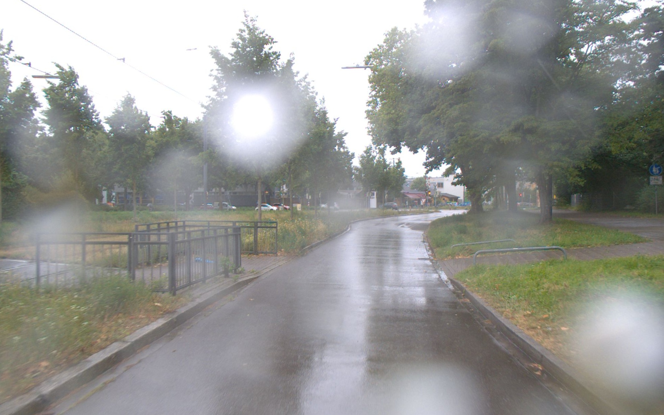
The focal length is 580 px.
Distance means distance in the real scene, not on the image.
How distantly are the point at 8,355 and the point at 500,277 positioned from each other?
823 centimetres

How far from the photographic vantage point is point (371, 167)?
60.0m

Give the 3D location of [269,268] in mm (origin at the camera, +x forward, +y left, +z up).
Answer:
(13767, 1492, -1383)

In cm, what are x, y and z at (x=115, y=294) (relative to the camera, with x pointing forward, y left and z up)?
(716, 267, -102)

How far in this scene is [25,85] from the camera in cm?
2204

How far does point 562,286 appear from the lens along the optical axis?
8.76 metres

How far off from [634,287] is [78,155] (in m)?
25.1

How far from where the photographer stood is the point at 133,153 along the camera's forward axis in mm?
31638

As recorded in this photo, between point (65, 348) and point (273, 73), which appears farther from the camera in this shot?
point (273, 73)

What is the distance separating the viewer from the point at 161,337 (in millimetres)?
6654

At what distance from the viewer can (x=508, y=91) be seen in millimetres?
27786

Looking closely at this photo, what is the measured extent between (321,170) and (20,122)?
16.2 meters

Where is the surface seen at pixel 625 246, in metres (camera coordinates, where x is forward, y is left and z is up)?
(15.16, -7.75, -0.98)

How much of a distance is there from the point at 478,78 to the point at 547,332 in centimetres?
1727

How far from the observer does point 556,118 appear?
2445cm

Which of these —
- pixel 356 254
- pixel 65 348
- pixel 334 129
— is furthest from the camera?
pixel 334 129

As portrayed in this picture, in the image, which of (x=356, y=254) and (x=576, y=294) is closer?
(x=576, y=294)

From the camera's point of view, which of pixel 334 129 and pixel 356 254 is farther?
pixel 334 129

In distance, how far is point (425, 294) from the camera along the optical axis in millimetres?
9930

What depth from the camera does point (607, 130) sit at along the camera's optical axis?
2153 cm

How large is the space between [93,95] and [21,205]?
55.4ft

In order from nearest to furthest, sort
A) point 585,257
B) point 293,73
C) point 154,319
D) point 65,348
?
point 65,348
point 154,319
point 585,257
point 293,73

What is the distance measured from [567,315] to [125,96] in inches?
1192
